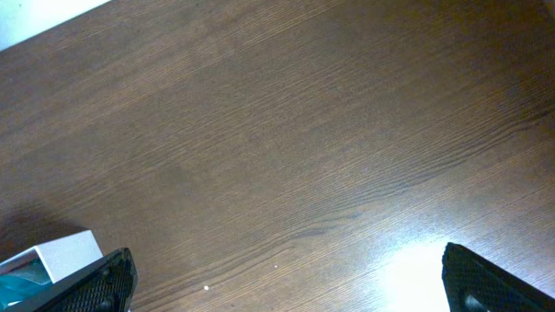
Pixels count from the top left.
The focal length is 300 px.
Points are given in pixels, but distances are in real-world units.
Going straight from point (135, 133) to point (160, 236) covers 14.3 cm.
Point (508, 144) is at a depth of 41.0 cm.
In camera coordinates, point (62, 41) has a depth of 41.5 cm.
The range from the camera to point (475, 183) is 40.6 cm.
Point (10, 228) sits 40.0 cm from the camera.
The z-distance from the camera to point (361, 125) is 41.0 cm.
The direct distance between point (475, 183) and point (361, 125) works out to 17.6 cm.
The Euclidean distance from point (508, 144) to point (10, 228) measures 69.1 cm.
